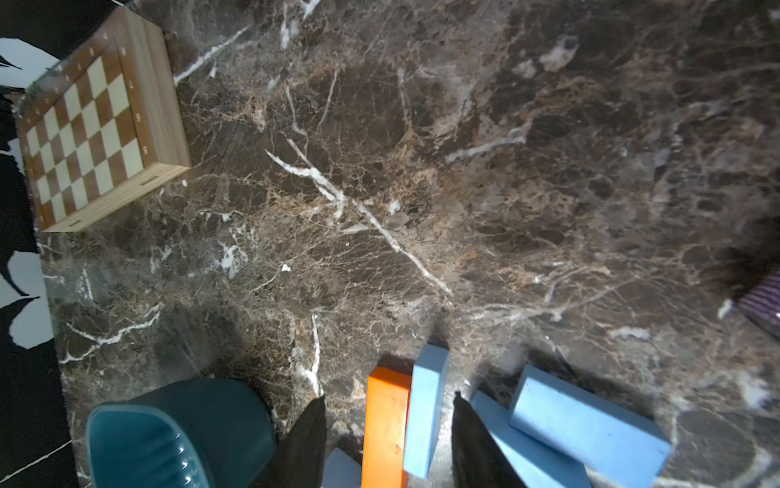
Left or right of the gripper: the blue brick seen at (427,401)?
right
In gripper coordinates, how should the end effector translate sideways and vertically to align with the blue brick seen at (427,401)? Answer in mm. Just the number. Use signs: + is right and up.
[21, -48]
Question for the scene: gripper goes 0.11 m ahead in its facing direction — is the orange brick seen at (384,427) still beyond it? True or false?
False
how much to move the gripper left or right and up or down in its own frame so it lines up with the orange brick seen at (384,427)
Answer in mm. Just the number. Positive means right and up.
[-2, -86]
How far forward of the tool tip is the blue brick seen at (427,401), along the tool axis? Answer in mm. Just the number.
37
